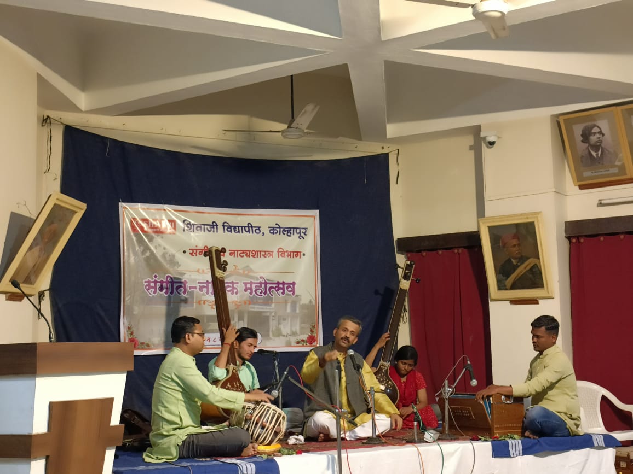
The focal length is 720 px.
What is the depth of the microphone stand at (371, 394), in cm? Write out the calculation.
Edges: (372, 387), (366, 444)
Actual size across the view ≈ 41.4 cm
Size in pixels = √((372 − 366)² + (444 − 387)²) = 57 px
Distance from the camera = focal length × actual size / size in pixels = 720 × 41.4 / 57 = 522.9 cm
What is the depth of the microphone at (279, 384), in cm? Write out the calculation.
Edges: (288, 367), (273, 398)
Actual size across the view ≈ 23.5 cm
Size in pixels = √((288 − 273)² + (398 − 367)²) = 34 px
Distance from the camera = focal length × actual size / size in pixels = 720 × 23.5 / 34 = 497.6 cm
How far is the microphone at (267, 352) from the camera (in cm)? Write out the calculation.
Edges: (257, 350), (278, 354)
Actual size across the view ≈ 16.5 cm
Size in pixels = √((278 − 257)² + (354 − 350)²) = 21 px
Distance from the camera = focal length × actual size / size in pixels = 720 × 16.5 / 21 = 565.7 cm
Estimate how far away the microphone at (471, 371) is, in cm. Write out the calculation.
Edges: (465, 356), (475, 386)
Actual size across the view ≈ 23.4 cm
Size in pixels = √((475 − 465)² + (386 − 356)²) = 32 px
Distance from the camera = focal length × actual size / size in pixels = 720 × 23.4 / 32 = 526.5 cm
